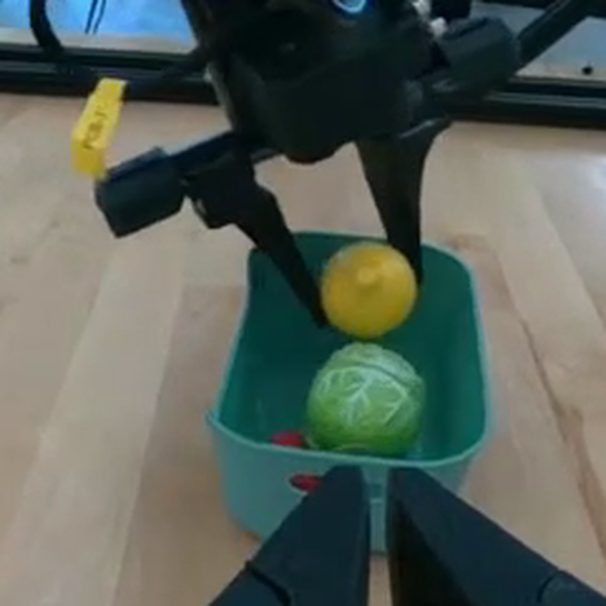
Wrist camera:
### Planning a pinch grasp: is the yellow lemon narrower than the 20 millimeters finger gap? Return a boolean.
False

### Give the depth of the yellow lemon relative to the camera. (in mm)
From the lens, the yellow lemon is about 341 millimeters away.

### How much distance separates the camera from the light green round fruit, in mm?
The depth of the light green round fruit is 324 millimeters.

